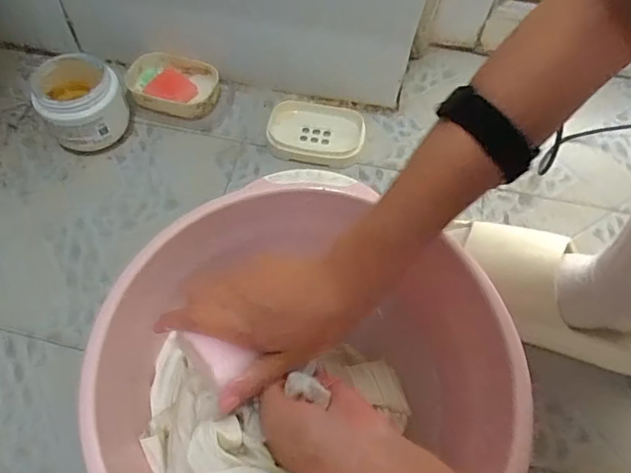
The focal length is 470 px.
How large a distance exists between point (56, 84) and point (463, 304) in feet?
1.771

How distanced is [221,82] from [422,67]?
295mm

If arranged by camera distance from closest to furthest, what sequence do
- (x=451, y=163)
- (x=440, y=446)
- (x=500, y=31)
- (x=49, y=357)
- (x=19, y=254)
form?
(x=451, y=163) → (x=440, y=446) → (x=49, y=357) → (x=19, y=254) → (x=500, y=31)

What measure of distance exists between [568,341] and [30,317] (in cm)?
54.0

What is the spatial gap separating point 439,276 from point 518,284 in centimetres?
7.6

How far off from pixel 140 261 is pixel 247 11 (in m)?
0.337

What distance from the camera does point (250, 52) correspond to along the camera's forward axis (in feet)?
1.896

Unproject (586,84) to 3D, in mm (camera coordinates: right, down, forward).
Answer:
(163, -92, 298)

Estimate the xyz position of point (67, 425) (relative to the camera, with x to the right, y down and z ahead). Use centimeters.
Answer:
(-23.0, 17.4, 41.3)

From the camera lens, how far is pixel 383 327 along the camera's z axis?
0.421 meters

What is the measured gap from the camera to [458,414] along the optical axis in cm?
39.5

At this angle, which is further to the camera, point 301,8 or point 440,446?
point 301,8

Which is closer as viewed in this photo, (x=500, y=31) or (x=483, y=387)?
(x=483, y=387)

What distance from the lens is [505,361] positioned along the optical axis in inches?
15.75

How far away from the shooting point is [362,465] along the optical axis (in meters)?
0.272

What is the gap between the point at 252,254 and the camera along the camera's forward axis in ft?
1.420

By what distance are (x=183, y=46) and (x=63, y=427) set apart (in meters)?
0.475

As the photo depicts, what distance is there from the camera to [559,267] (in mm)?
432

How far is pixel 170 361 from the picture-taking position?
1.287 ft

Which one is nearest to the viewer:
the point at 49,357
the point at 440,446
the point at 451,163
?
the point at 451,163

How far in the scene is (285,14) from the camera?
1.788 ft

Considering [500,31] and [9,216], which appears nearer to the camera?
[9,216]

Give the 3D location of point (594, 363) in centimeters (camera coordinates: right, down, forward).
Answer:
(26.7, 12.3, 47.1)
